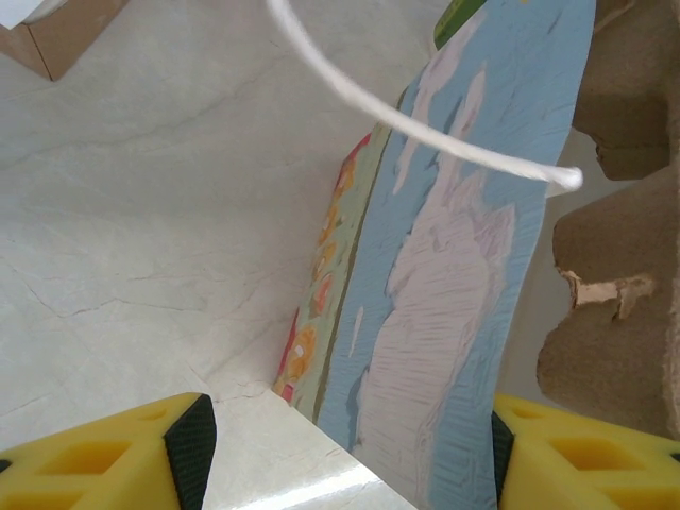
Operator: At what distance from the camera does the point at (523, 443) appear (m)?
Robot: 0.066 meters
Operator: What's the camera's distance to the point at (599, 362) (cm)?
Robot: 10.0 centimeters
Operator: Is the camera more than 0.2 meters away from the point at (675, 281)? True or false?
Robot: false
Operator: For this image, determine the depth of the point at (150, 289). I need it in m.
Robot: 0.302 meters
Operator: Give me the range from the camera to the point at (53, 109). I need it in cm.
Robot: 30.1 centimeters
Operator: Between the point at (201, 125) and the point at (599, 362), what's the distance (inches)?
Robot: 12.7 inches
